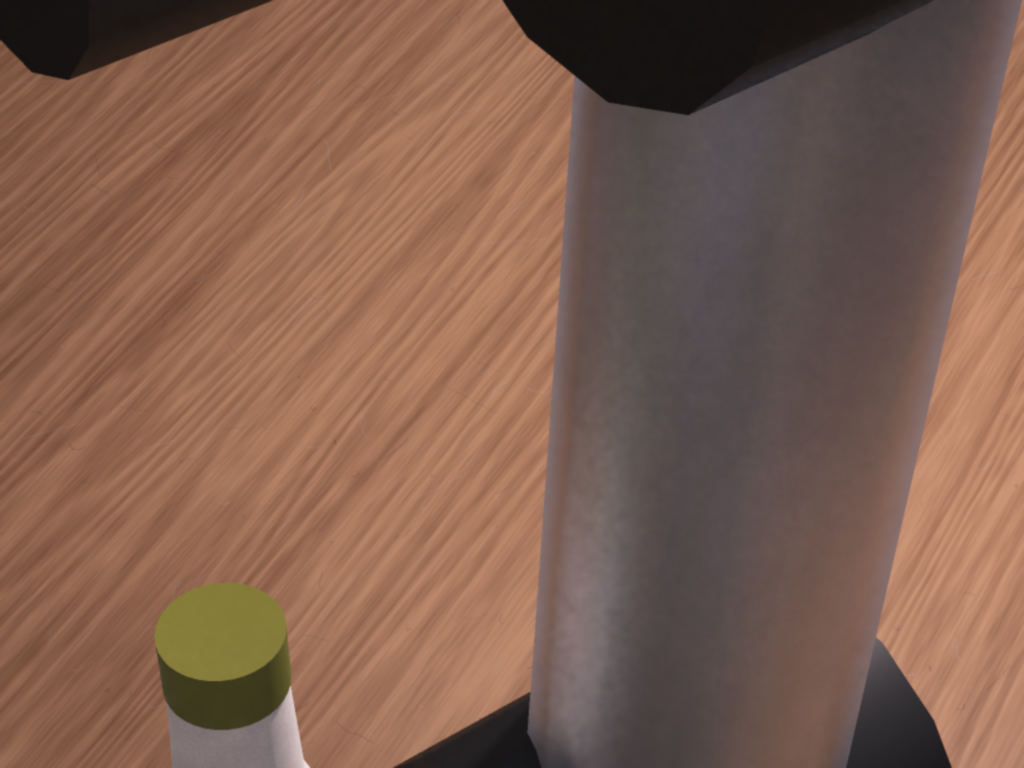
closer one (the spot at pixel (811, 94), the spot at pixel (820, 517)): spot at pixel (811, 94)
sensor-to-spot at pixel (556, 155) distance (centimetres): 108.4
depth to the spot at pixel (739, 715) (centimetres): 56.3
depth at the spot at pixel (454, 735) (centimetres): 65.9
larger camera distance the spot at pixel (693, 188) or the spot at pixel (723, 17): spot at pixel (693, 188)
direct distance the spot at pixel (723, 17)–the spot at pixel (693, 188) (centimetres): 7.2
